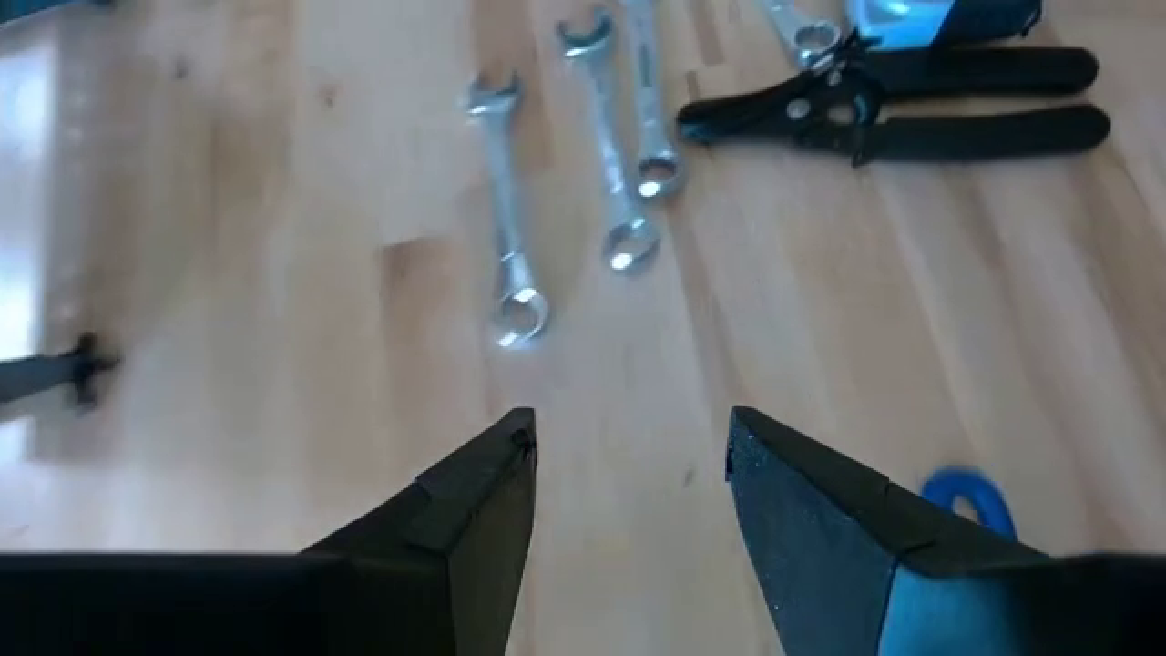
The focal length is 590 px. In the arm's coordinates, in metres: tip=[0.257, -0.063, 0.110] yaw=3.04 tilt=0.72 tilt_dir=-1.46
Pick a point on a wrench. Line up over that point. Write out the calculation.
Wrench: at (520, 316)
Spot straight below the gripper: (675, 491)
Offset right in the picture ≈ -0.062 m
Offset up in the picture ≈ 0.074 m
Picture right, in the arm's axes = (cos(yaw), sin(yaw)) = (cos(3.04), sin(3.04)) = (-0.995, 0.101)
Picture up, in the arm's axes = (-sin(yaw), cos(yaw)) = (-0.101, -0.995)
Move = offset right · picture right + offset up · picture up = -0.062 · (-0.995, 0.101) + 0.074 · (-0.101, -0.995) = (0.054, -0.080) m
Target = tip + move = (0.257, -0.063) + (0.054, -0.080) = (0.311, -0.143) m
Distance to move = √(0.054² + (-0.080)²) = 0.097 m
Lined up before the move (within 0.02 m)? 0.097 ≥ 0.02, so no
